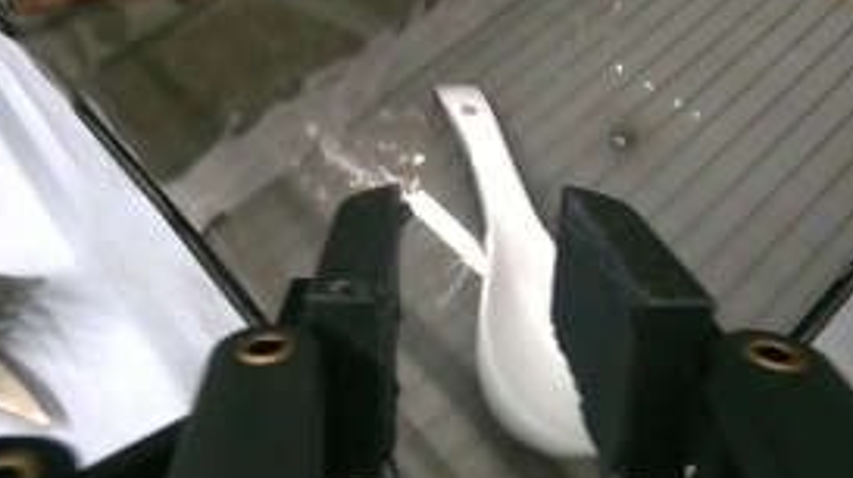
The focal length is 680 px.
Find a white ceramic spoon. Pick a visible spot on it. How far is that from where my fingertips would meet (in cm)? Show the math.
Where the fingertips would meet: at (465, 230), depth ≈ 11.2 cm
White ceramic spoon: at (529, 385), depth ≈ 18.1 cm
Forward = object depth - fingertip depth = 18.1 - 11.2 = 6.9 cm
Right of the fingertips ≈ 2.2 cm
Down from the fingertips ≈ 4.5 cm
Total distance = sqrt(forward^2 + right^2 + down^2) = sqrt(6.9^2 + 2.2^2 + 4.5^2) = 8.5 cm
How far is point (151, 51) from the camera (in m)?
0.20
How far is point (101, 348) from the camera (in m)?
0.21
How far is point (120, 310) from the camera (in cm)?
21.6
